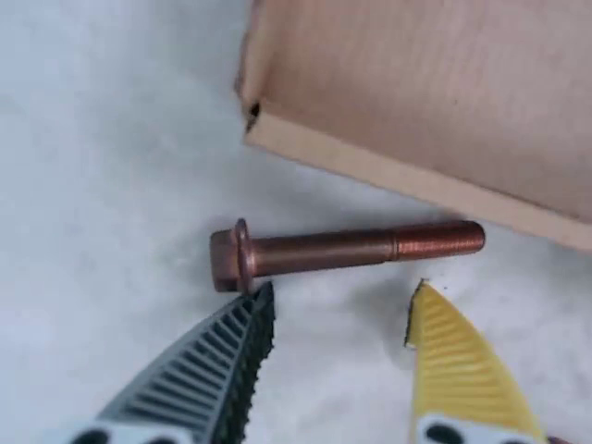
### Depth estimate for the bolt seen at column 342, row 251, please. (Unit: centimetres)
11.8 centimetres.

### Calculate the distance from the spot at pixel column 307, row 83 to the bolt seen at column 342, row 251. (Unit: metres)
0.048 metres.

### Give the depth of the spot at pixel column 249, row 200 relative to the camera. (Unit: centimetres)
12.2 centimetres.

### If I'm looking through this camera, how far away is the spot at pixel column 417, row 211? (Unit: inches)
5.2 inches.

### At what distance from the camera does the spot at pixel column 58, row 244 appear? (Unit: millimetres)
116 millimetres.

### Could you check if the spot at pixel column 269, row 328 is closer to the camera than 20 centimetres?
Yep.

